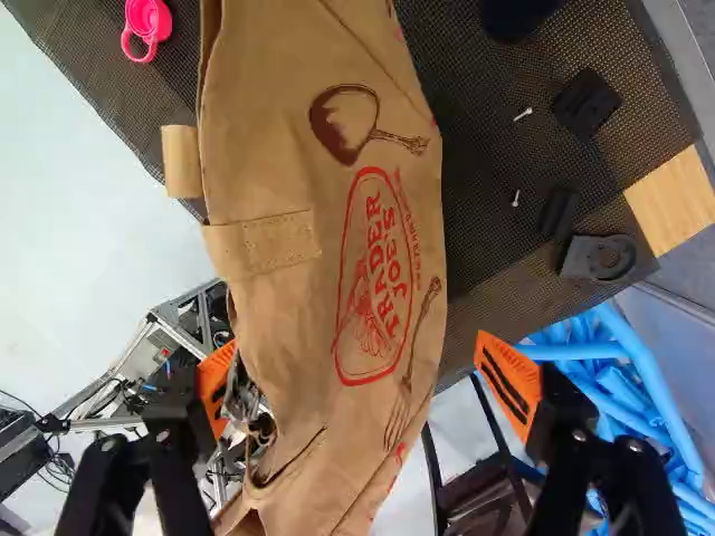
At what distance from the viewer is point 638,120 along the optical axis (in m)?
0.322

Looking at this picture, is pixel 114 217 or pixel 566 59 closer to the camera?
pixel 566 59

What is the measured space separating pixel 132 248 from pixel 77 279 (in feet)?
1.261

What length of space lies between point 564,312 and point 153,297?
5.166 ft

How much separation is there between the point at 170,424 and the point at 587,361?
53.08 inches

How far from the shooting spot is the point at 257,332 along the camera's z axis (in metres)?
0.120

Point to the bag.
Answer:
[278, 146]

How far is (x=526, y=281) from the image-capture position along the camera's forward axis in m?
0.406

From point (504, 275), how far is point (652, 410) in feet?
4.033

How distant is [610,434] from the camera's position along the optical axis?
1.074 m

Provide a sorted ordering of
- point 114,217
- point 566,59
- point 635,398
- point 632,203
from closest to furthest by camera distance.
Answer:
point 566,59 < point 632,203 < point 635,398 < point 114,217

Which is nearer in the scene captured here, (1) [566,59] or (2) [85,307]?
(1) [566,59]

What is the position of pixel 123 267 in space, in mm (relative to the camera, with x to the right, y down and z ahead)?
(-1135, -52, 1216)

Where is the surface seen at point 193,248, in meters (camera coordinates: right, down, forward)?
(-0.763, -0.132, 1.157)

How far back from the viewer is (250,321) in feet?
0.385

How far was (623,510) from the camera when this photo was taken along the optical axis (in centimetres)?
8.0

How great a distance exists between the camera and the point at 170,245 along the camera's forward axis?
116.2 centimetres

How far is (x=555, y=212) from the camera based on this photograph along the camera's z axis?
1.206 feet
